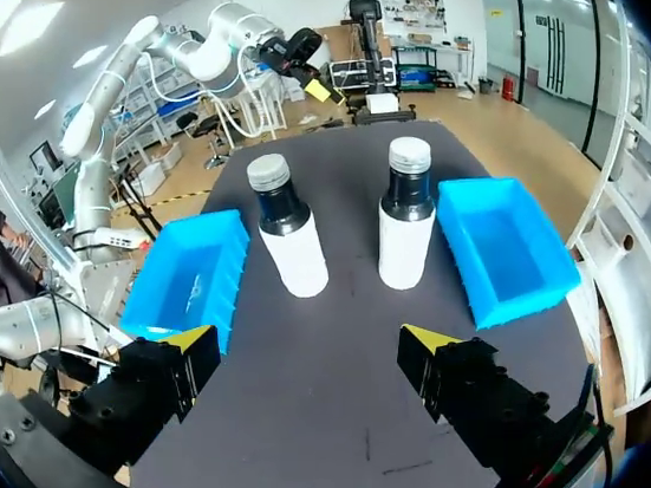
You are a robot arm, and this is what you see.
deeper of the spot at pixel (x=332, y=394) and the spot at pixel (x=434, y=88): The spot at pixel (x=434, y=88).
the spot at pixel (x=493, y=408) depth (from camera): 43mm.
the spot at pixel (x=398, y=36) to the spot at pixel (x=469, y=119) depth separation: 559mm.
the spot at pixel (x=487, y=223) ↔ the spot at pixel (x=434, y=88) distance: 3771mm.
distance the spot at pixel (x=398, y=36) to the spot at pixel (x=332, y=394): 4496mm.
